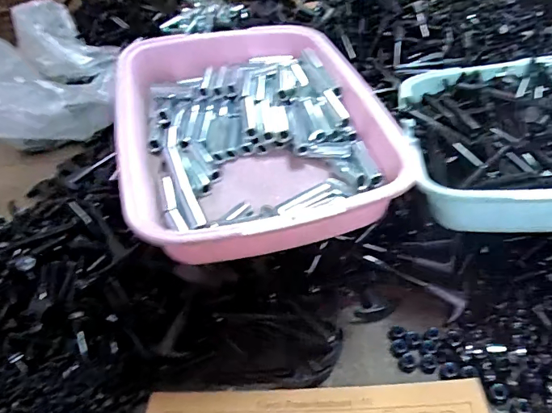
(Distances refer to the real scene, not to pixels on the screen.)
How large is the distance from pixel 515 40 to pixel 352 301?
2.445 feet

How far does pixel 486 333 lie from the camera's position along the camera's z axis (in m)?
0.438

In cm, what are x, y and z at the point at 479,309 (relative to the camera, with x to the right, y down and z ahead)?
(20.9, 10.5, 46.3)

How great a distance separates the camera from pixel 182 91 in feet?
1.745

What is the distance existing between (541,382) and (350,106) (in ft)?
1.019

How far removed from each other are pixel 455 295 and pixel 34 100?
547 mm

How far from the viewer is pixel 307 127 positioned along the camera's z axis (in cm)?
45.1

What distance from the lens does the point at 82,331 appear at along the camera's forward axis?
1.479 feet

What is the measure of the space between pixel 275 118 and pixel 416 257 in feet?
0.707

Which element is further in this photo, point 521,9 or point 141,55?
point 521,9

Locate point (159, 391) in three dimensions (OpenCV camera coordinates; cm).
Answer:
(-11.2, 17.8, 43.4)

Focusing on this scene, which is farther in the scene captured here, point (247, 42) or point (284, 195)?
point (247, 42)

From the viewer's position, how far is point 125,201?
344 millimetres

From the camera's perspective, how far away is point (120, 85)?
1.504 feet

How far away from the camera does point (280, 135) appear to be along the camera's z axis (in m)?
0.447

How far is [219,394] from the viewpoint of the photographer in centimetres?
42.6

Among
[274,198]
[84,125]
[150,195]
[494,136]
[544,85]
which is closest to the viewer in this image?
[150,195]

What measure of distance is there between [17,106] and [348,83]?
38.2cm

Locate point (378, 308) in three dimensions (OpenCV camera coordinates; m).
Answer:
(0.109, 0.108, 0.478)

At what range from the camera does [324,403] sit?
408 millimetres

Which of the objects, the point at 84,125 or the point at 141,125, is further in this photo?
the point at 84,125

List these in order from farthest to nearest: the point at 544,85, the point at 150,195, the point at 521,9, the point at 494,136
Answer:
1. the point at 521,9
2. the point at 544,85
3. the point at 494,136
4. the point at 150,195

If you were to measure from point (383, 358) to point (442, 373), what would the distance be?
0.056 meters
